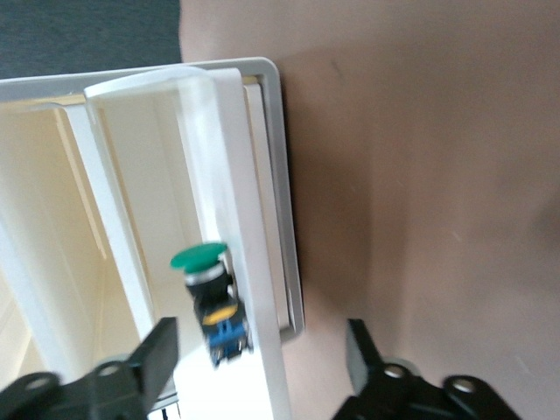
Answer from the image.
the green-capped button seen at 213,302 distance to camera	225 mm
the spot at pixel 143,292 depth	285 mm
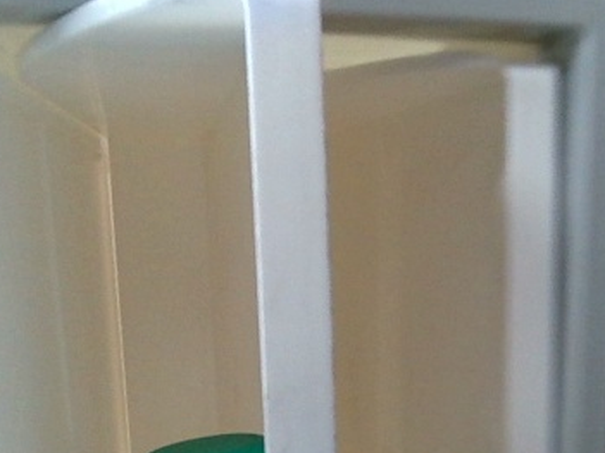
the spot at pixel 543,421 distance to camera	163 mm
the spot at pixel 388,74 depth	193 mm
